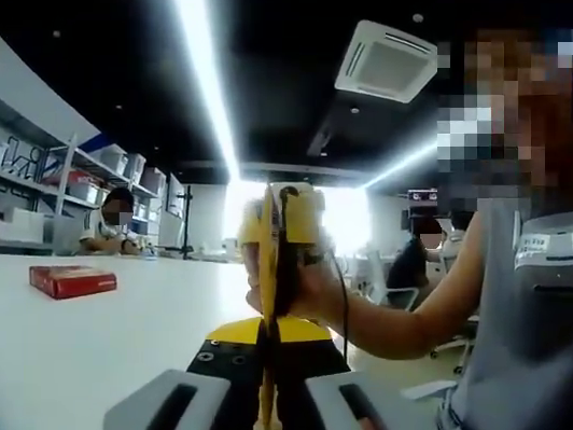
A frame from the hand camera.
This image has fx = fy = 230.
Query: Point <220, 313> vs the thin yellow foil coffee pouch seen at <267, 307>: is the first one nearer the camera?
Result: no
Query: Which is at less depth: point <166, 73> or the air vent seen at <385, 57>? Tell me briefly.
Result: The air vent seen at <385, 57> is the nearer one.
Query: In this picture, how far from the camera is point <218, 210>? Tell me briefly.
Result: It's 476 cm away.
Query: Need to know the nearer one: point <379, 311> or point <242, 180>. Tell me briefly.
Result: The nearer one is point <379, 311>.
